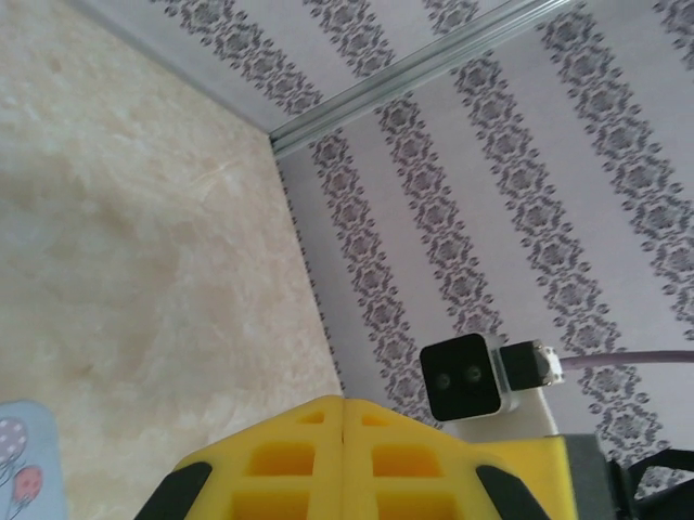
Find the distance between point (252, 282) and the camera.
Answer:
About 51.0 cm.
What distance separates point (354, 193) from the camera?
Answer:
I'd estimate 73.1 cm.
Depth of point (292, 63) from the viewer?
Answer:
It's roughly 62.4 cm from the lens.
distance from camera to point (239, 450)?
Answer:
That's 6.8 cm.
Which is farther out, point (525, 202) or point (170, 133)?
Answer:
That's point (525, 202).
